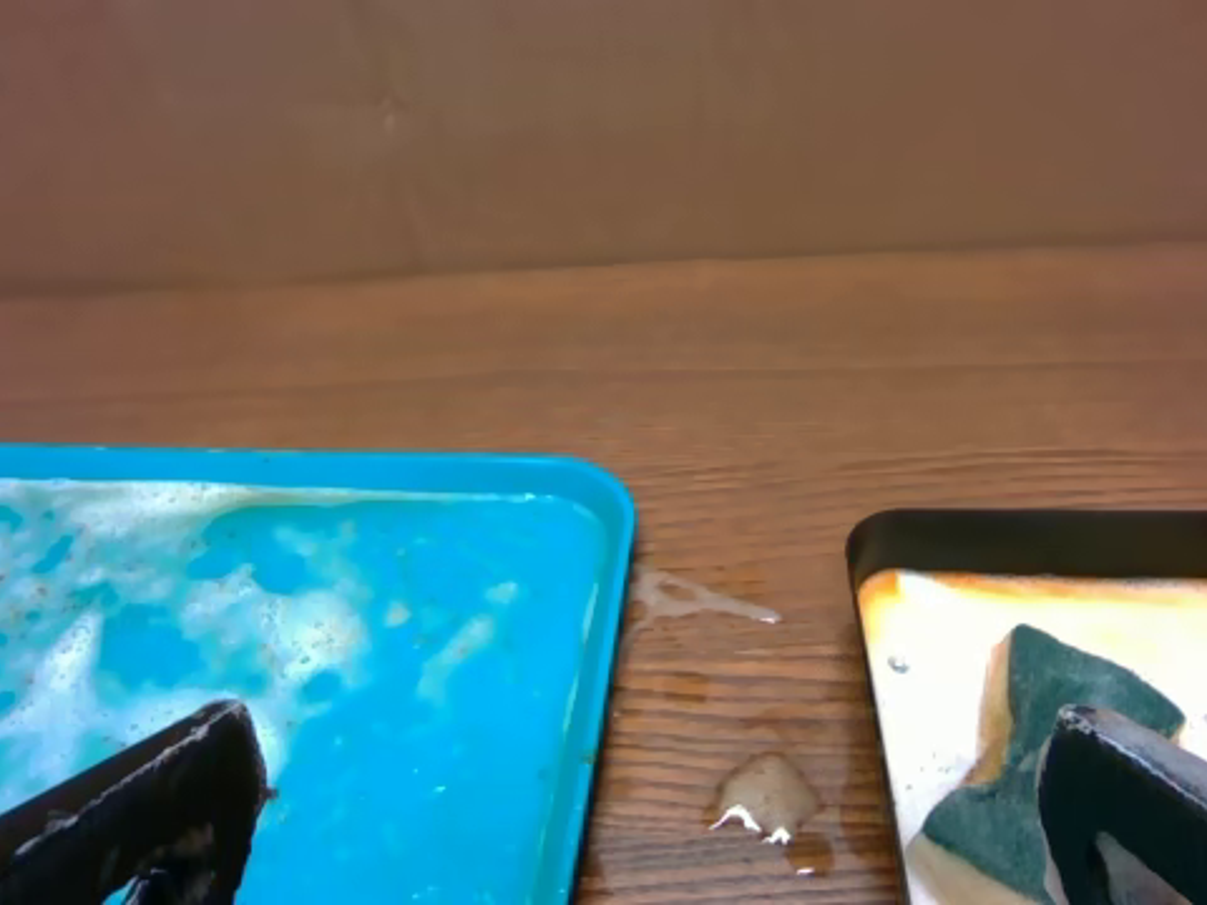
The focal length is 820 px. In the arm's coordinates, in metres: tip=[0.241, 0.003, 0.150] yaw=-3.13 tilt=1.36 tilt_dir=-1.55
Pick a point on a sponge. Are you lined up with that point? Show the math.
Sponge: pixel (1032, 717)
Spot straight below the gripper: below the picture
Error right in the picture: about 0.113 m
Error up in the picture: about 0.098 m
Picture right, in the arm's axes = (cos(yaw), sin(yaw)) = (cos(-3.13), sin(-3.13)) = (-1.000, -0.012)
Picture up, in the arm's axes = (-sin(yaw), cos(yaw)) = (0.012, -1.000)
Move = error right * picture right + error up * picture up = 0.113 * (-1.000, -0.012) + 0.098 * (0.012, -1.000) = (-0.112, -0.099) m
Goal = tip + move = (0.241, 0.003) + (-0.112, -0.099) = (0.129, -0.096) m
Length of the move = sqrt((-0.112)^2 + (-0.099)^2) = 0.149 m
Lined up (within 0.02 m)? 0.149 >= 0.02, so no
